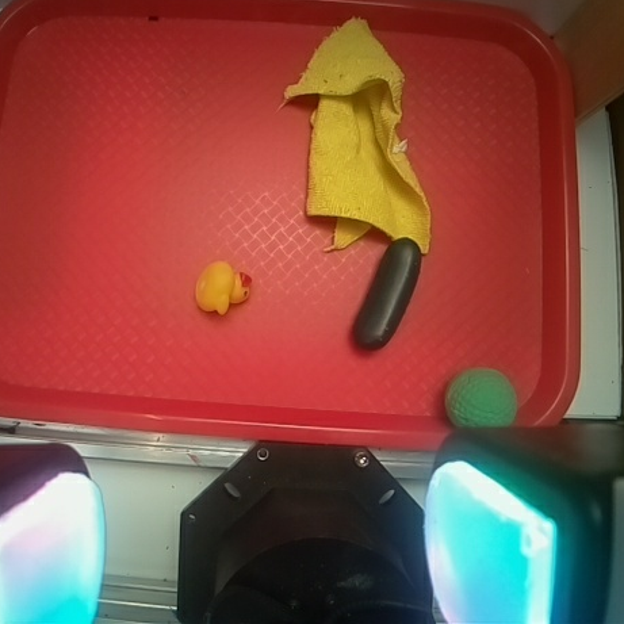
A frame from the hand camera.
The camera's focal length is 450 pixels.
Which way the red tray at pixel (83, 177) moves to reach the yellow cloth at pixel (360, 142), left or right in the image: right.
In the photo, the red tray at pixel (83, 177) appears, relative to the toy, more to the left.
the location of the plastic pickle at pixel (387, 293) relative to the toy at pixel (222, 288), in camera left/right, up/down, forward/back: 0.10m to the right, 0.00m down and 0.00m forward
